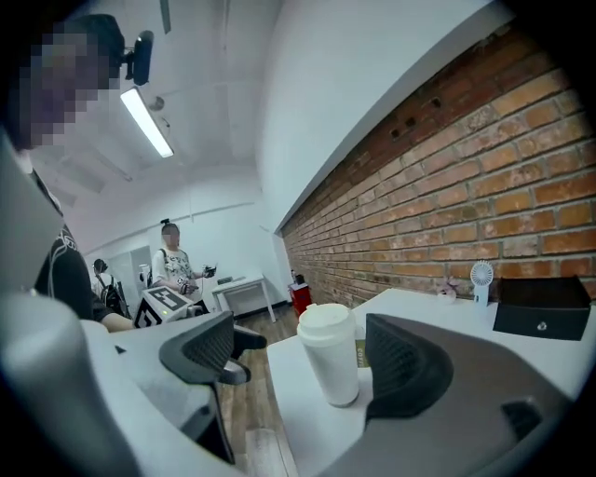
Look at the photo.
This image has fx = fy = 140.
1. what is distance of the bottle located at (331, 354) to the camera
(in feet)
0.5
2. So how far is the bottle located at (331, 354) from point (274, 366), in feet?
0.9
3. How far apart are point (217, 336) and point (259, 135) in real space, point to point, in feet?
8.3
4. Camera-to-point (217, 336) range, in feet?
0.2
5. Could you estimate how far point (259, 135) is from the camera, in feet?
6.0
6. Can you measure point (253, 114) to point (329, 220), in feet?
6.7
7. How long would a straight line from point (285, 270) to point (256, 207) be, in feet?
4.4
8. Ranking point (253, 114) and point (256, 207) by distance from the camera, which comes out farther?
point (256, 207)
